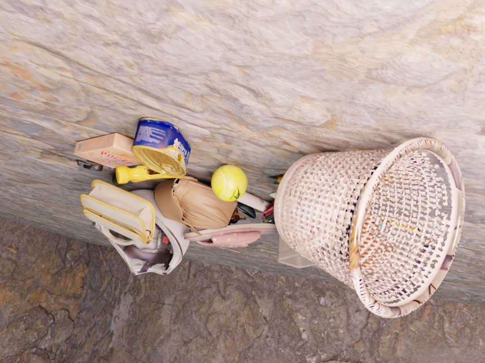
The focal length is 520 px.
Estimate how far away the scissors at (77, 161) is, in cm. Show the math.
Edges: (40, 153), (110, 170)
Actual size across the line of sight ≈ 14.8 cm
Size in the image = sqrt((110 - 40)^2 + (170 - 153)^2) = 72 px
Distance = focal length * actual size / size in the image = 520 * 14.8 / 72 = 106.9 cm
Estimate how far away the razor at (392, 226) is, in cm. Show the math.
Edges: (366, 223), (420, 230)
Actual size across the line of sight ≈ 11.9 cm
Size in the image = sqrt((420 - 366)^2 + (230 - 223)^2) = 54 px
Distance = focal length * actual size / size in the image = 520 * 11.9 / 54 = 114.6 cm
